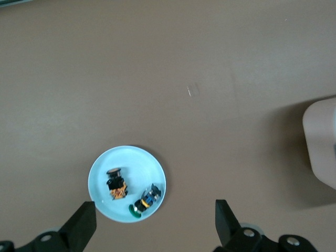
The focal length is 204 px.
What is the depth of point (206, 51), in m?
0.470
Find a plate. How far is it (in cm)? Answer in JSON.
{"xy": [131, 162], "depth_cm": 48.7}
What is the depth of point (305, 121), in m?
0.448
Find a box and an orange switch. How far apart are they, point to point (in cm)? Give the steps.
Box: at (323, 142), depth ≈ 38.7 cm
Orange switch: at (116, 185), depth ≈ 46.2 cm
Offset across the image ≈ 42.8 cm
Depth offset = 46.2 − 38.7 = 7.5 cm
Total distance = √(offset across the image² + depth offset²) = √(42.8² + 7.5²) = 43.5 cm
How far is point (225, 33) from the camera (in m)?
0.466
